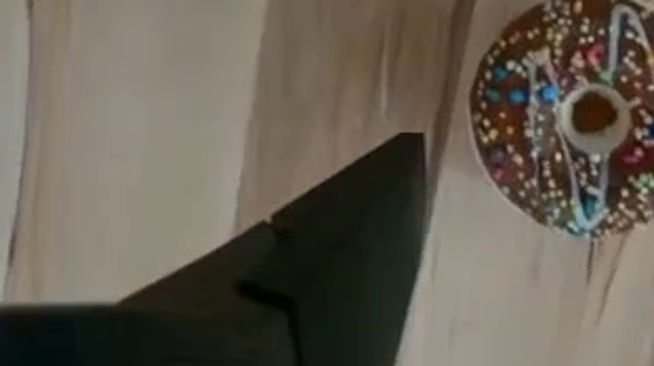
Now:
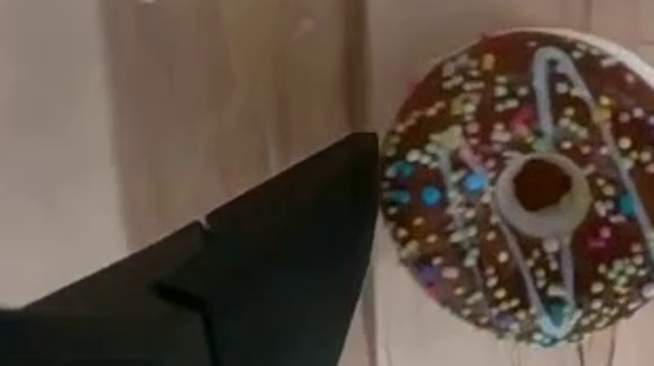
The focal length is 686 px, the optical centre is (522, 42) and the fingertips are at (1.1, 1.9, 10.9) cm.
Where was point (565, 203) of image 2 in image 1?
[608, 131]
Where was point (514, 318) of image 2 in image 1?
[557, 205]
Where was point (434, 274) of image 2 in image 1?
[504, 158]
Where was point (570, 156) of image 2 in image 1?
[622, 91]
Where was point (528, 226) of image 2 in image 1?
[578, 142]
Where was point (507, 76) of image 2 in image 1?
[591, 19]
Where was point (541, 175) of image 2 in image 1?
[594, 107]
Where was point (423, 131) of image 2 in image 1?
[521, 48]
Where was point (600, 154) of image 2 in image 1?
[647, 90]
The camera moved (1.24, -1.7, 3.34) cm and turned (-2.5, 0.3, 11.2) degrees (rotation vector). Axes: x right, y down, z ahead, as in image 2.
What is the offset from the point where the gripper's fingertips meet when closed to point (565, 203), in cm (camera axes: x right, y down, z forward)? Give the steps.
In image 1: (608, 131)
Lens distortion: small
With the camera's turn undone = (608, 131) rotated by (2.5, -0.3, -11.2) degrees = (617, 83)
Parallax in y = 83 - 203 = -120 px
Pixels from centre = 83 - 42 = 41 px
Depth = (focal length * move down - pixels from centre * move ahead) / parallax = (686 * (-1.7) - 41 * 3.34) / (-120) = (-1166.2 - 136.94) / (-120) = -1303.14 / (-120) = 10.9 cm
Right of the camera = (x - centre x) * depth / focal length = (565 - 522) * 10.9 / 686 = 0.7 cm
Down from the camera = (y - centre y) * depth / focal length = (203 - 42) * 10.9 / 686 = 2.6 cm
From the fingertips = (right, down, depth) - fingertips = (0.7, 2.6, 10.9) - (1.1, 1.9, 10.9) = (-0.4, 0.7, 0.0) cm
Between the fingers? yes
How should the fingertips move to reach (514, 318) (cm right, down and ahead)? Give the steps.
In image 1: (557, 205)
Lens distortion: small
With the camera's turn undone = (557, 205) rotated by (2.5, -0.3, -11.2) degrees = (581, 164)
Parallax in y = 164 - 318 = -154 px
Pixels from centre = 164 - 42 = 122 px
Depth = (focal length * move down - pixels from centre * move ahead) / parallax = (686 * (-1.7) - 122 * 3.34) / (-154) = (-1166.2 - 407.48) / (-154) = -1573.68 / (-154) = 10.2 cm
Right of the camera = (x - centre x) * depth / focal length = (514 - 522) * 10.2 / 686 = -0.1 cm
Down from the camera = (y - centre y) * depth / focal length = (318 - 42) * 10.2 / 686 = 4.1 cm
From the fingertips = (right, down, depth) - fingertips = (-0.1, 4.1, 10.2) - (1.1, 1.9, 10.9) = (-1.2, 2.2, -0.7) cm
Between the fingers? no
